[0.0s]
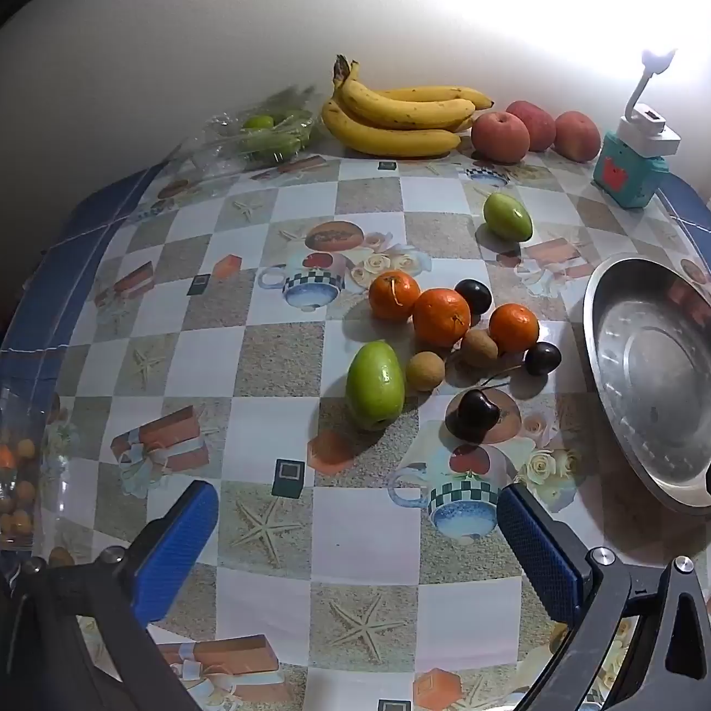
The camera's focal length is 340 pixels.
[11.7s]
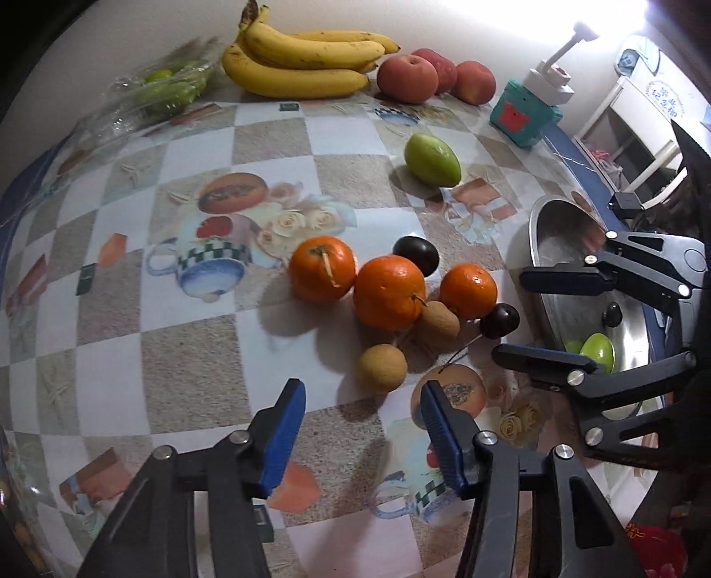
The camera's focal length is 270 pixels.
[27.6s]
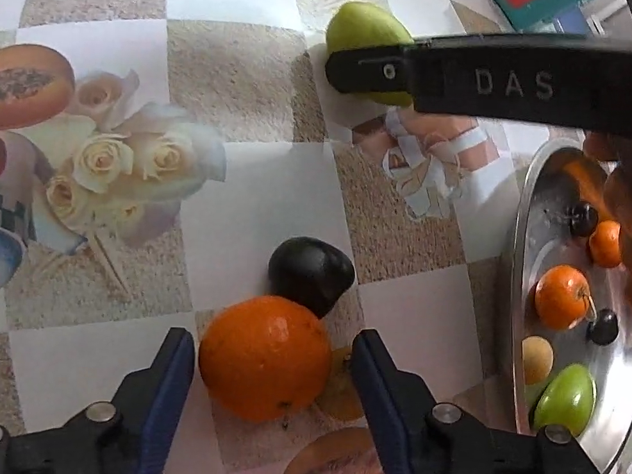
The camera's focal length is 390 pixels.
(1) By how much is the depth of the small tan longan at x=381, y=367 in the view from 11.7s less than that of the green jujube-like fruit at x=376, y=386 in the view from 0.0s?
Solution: 6cm
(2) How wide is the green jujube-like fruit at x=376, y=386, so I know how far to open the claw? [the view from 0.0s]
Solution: 4cm
